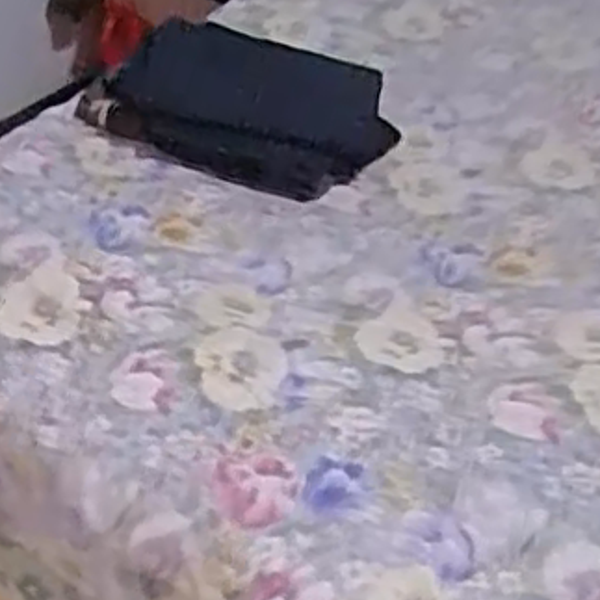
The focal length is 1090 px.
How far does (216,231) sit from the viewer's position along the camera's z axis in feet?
4.002

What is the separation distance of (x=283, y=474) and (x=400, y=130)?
530mm

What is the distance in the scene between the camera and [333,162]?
1294mm

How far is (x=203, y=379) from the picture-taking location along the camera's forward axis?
1060 mm

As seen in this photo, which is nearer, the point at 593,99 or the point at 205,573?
the point at 205,573

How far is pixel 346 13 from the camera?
4.915ft

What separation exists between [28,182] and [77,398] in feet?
1.040

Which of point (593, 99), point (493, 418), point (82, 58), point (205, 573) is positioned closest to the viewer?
point (205, 573)

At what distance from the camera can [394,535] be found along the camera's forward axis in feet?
3.173

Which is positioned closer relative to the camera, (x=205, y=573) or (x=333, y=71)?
(x=205, y=573)

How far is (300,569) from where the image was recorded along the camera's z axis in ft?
3.074

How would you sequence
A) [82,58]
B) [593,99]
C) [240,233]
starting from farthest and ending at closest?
1. [82,58]
2. [593,99]
3. [240,233]

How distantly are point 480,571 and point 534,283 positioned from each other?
0.378 m

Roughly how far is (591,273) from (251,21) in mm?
672

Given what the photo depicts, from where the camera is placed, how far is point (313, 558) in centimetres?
94.5

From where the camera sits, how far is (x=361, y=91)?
1.303 meters

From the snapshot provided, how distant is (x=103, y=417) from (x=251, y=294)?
22.8 centimetres

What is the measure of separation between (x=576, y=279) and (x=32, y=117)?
26.58 inches

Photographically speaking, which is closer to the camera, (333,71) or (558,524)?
(558,524)

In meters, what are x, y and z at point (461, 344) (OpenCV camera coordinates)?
(0.164, 0.045, 1.143)

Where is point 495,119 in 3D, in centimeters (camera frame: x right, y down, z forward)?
(25.7, -23.9, 147.1)

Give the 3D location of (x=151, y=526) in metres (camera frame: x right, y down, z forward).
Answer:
(-0.131, 0.199, 0.965)

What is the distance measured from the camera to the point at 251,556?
3.089ft
